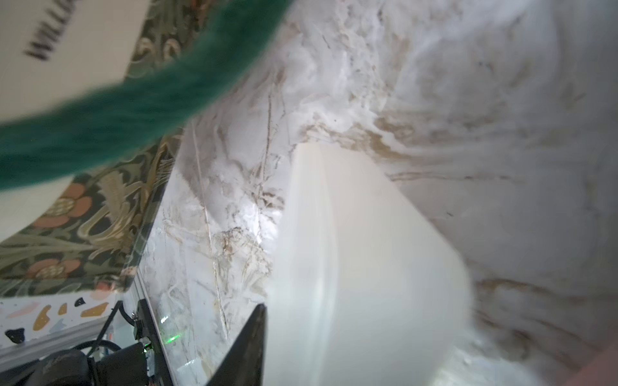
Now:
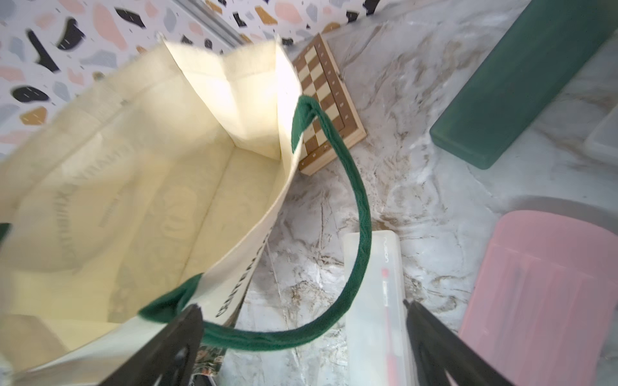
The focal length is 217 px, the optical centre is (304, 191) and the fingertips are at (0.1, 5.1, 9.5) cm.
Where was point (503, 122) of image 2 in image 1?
out of view
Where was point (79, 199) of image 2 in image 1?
out of view
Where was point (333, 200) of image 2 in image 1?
[289, 88]
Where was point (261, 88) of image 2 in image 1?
out of view
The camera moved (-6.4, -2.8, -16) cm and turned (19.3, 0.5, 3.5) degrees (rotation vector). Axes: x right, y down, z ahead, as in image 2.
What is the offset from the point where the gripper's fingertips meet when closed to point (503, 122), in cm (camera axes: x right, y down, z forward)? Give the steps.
In image 1: out of view, so can't triangulate
Depth ≈ 21.3 cm
Right of the camera ≈ 19.7 cm
Down from the camera ≈ -6.3 cm
From the fingertips = (right, down, depth) - fingertips = (19.7, -6.3, 21.3) - (0.1, 5.1, 9.5) = (19.6, -11.4, 11.8) cm
Between the fingers? no
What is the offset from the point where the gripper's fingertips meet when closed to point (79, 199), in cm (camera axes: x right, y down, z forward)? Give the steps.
In image 1: out of view, so can't triangulate
Depth ≈ 21.7 cm
Right of the camera = (x - centre x) · depth / focal length = (79 - 304) · 21.7 / 217 = -22.5 cm
Down from the camera = (y - centre y) · depth / focal length = (199 - 191) · 21.7 / 217 = 0.8 cm
From the fingertips = (right, down, depth) - fingertips = (-22.5, 0.8, 21.7) - (0.1, 5.1, 9.5) = (-22.6, -4.3, 12.2) cm
Between the fingers? no
